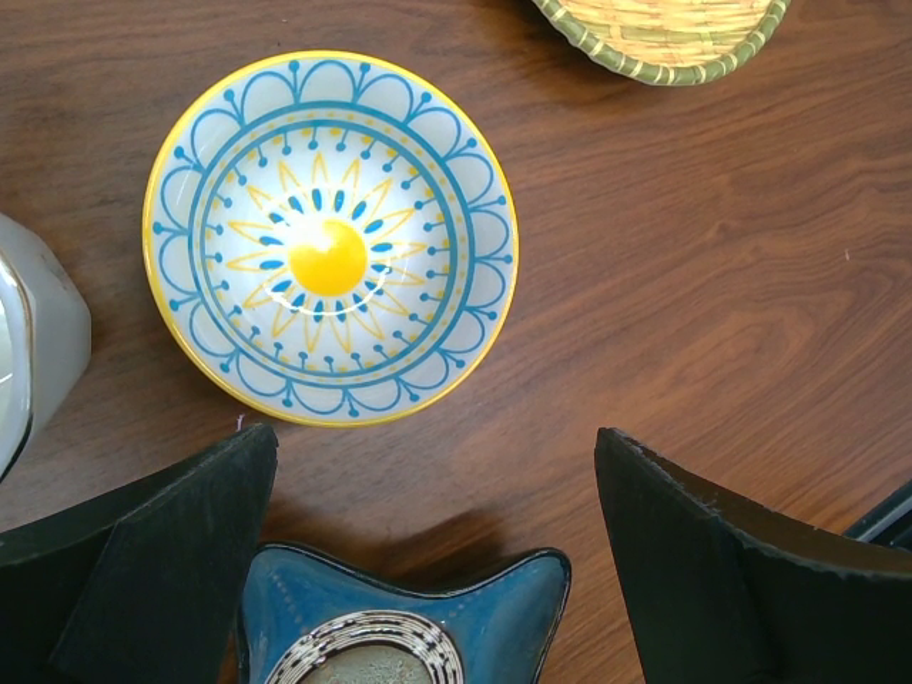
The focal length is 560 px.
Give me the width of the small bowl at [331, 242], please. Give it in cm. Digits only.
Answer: 12.1
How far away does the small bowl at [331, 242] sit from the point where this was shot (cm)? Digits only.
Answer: 22.1
